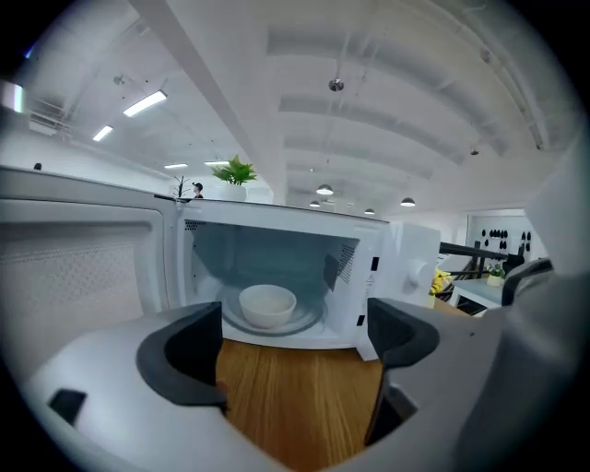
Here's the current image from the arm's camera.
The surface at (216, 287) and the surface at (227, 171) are 27.5 centimeters apart.
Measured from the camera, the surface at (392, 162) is 375.8 centimeters away.
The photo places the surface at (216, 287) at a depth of 30.9 centimeters.
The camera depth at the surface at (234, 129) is 145.5 centimeters.
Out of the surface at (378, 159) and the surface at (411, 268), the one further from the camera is the surface at (378, 159).
